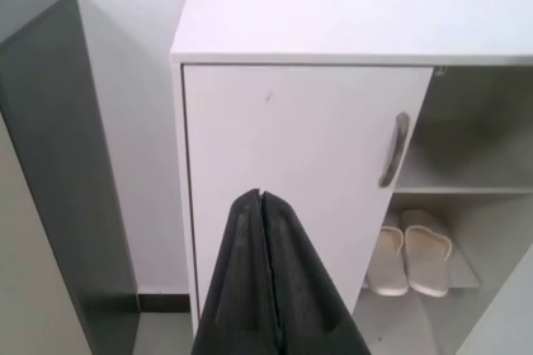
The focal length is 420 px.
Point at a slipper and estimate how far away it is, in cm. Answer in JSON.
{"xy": [427, 249], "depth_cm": 74.7}
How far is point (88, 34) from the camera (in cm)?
64.6
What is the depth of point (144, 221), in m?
0.890
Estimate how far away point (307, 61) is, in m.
0.392
